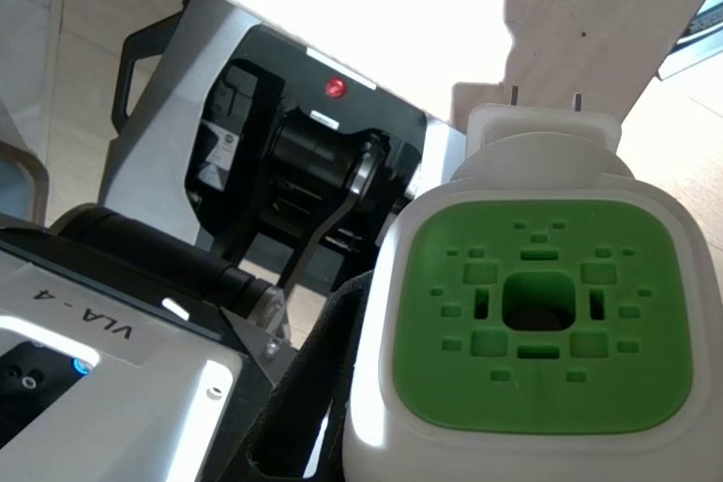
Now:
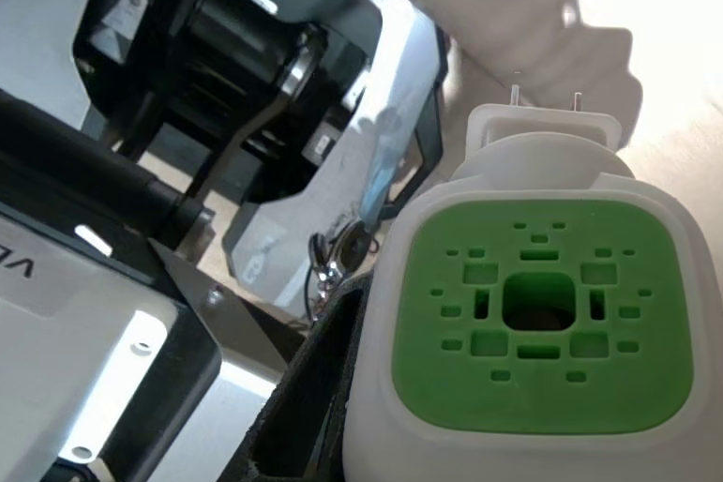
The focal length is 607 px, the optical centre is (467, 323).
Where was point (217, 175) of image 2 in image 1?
[301, 270]
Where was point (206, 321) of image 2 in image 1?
[264, 367]
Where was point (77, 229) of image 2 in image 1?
[164, 302]
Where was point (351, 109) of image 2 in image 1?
[411, 197]
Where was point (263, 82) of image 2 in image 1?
[334, 187]
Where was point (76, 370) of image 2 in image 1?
[158, 404]
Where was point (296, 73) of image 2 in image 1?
[362, 174]
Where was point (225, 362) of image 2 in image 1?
hidden
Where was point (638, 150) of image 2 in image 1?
[695, 197]
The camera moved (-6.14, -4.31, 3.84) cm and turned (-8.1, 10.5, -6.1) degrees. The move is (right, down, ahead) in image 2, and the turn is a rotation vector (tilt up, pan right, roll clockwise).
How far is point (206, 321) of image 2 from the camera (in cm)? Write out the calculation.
In image 1: (264, 367)
Lens distortion: small
With the camera's turn undone = (264, 367) rotated by (8.1, -10.5, 6.1) degrees = (131, 251)
Shift in x = 131 - 206 = -75 px
Pixels from centre = 131 - 467 = -336 px
Depth = (focal length * move right - pixels from centre * move ahead) / shift = (607 * (-6.14) - (-336) * 3.84) / (-75) = (-3726.98 - (-1290.24)) / (-75) = -2436.74 / (-75) = 32.5 cm
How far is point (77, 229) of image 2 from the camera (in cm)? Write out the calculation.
In image 1: (164, 302)
Lens distortion: small
With the camera's turn undone = (164, 302) rotated by (8.1, -10.5, 6.1) degrees = (11, 164)
Shift in x = 11 - 77 = -66 px
Pixels from centre = 11 - 467 = -456 px
Depth = (focal length * move right - pixels from centre * move ahead) / shift = (607 * (-6.14) - (-456) * 3.84) / (-66) = (-3726.98 - (-1751.04)) / (-66) = -1975.94 / (-66) = 29.9 cm
